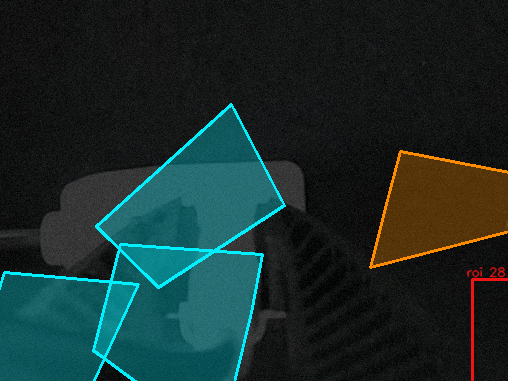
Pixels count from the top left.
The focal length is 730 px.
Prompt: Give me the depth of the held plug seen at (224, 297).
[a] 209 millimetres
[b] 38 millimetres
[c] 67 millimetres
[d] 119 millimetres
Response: d

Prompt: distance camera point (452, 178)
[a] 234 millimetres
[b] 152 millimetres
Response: b

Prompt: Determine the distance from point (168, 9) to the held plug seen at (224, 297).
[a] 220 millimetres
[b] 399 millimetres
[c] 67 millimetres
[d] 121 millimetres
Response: c

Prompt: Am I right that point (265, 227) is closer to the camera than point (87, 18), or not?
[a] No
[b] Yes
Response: b

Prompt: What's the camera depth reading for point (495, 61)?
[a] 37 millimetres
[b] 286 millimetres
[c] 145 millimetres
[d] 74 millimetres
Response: c

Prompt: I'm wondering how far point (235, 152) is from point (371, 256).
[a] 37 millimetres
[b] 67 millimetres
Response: a

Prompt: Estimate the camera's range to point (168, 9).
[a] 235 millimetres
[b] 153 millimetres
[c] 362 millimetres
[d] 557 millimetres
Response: b

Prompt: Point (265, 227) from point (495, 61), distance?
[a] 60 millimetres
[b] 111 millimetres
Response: a

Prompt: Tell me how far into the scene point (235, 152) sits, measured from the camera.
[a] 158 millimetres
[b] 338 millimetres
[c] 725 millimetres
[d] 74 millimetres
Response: a

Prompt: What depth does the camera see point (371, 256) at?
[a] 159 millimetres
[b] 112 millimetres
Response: a

